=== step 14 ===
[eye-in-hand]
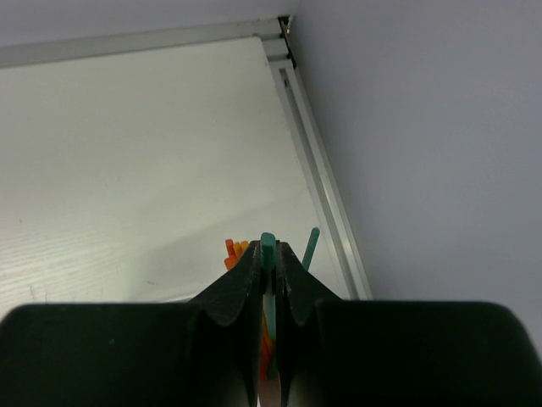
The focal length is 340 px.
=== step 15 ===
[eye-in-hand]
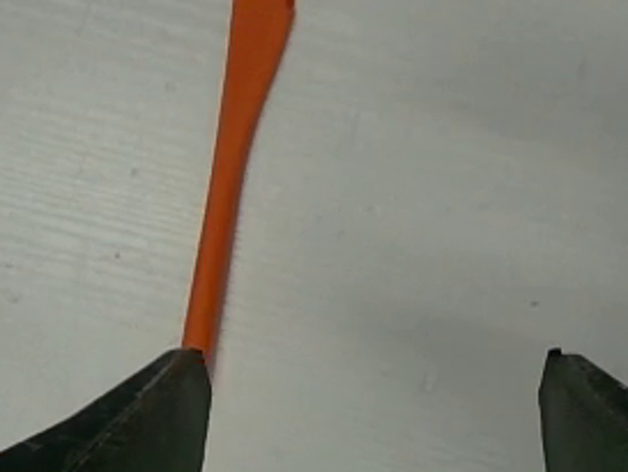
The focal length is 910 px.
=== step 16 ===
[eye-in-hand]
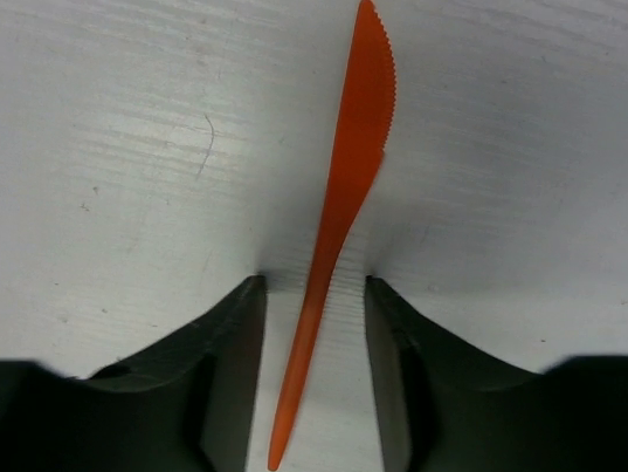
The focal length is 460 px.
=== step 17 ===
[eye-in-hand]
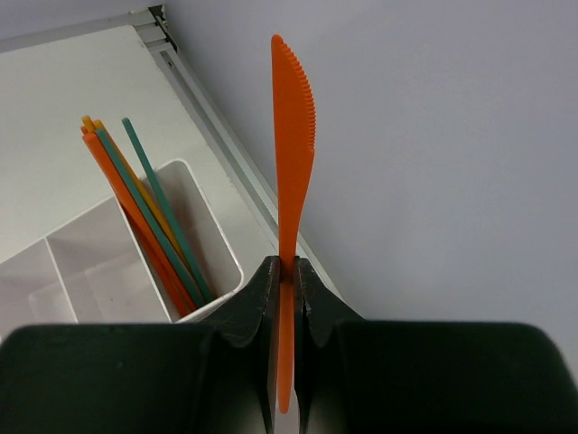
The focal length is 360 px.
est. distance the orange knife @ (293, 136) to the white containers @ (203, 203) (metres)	0.134
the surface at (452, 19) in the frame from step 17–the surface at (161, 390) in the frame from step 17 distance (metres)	0.210
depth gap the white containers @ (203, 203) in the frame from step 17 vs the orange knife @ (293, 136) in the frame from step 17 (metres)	0.121
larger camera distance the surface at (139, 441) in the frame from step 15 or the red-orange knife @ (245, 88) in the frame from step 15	red-orange knife @ (245, 88) in the frame from step 15
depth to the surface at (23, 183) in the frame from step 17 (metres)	0.327
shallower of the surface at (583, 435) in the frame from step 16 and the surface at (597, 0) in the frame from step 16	surface at (583, 435) in the frame from step 16
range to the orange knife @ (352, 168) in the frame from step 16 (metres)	0.126
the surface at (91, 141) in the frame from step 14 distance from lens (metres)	0.326
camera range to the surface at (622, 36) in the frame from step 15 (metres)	0.194
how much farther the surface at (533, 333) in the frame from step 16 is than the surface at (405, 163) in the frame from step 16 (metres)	0.033
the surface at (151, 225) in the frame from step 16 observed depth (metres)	0.140
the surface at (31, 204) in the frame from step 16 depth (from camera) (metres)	0.138
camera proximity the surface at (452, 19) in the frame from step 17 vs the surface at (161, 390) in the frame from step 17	surface at (161, 390) in the frame from step 17
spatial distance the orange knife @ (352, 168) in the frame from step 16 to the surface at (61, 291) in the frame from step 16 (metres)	0.109
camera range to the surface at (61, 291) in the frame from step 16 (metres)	0.157
